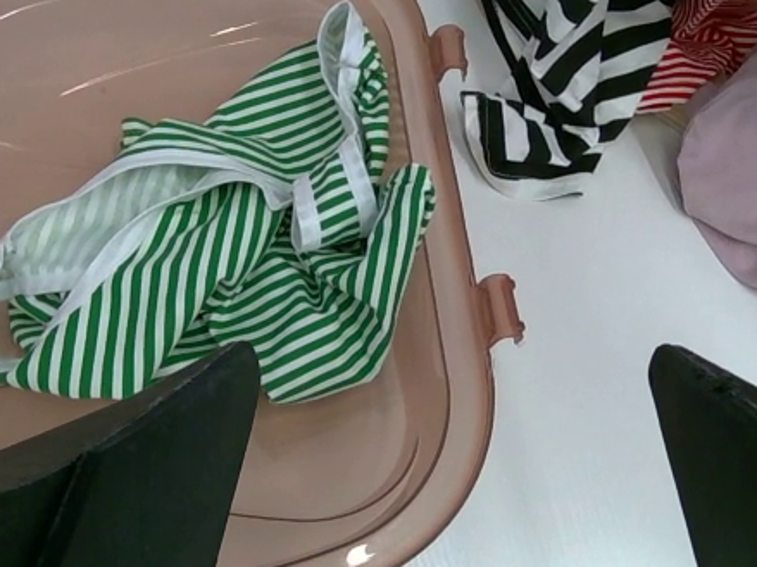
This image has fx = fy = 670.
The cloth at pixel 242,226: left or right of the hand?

Left.

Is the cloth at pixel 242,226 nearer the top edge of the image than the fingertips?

Yes.

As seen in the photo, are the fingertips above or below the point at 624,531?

Above.

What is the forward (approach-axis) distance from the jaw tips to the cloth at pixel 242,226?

18.6 cm.

